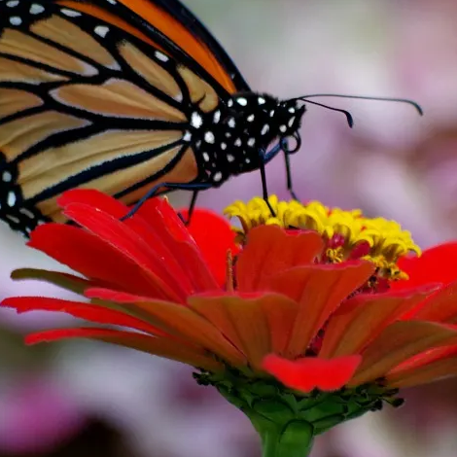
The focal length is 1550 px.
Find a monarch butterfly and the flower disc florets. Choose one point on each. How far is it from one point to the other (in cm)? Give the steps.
Monarch butterfly: pixel (66, 61), depth: about 20.5 cm
Flower disc florets: pixel (333, 232), depth: about 17.0 cm
Gap in the image plane: about 3.9 cm
Depth gap = 20.5 - 17.0 = 3.5 cm
Total distance = sqrt(gap in the image plane^2 + depth gap^2) = sqrt(3.9^2 + 3.5^2) = 5.2 cm
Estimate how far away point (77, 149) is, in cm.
20.2
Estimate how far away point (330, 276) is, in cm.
14.4
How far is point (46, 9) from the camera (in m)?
0.198
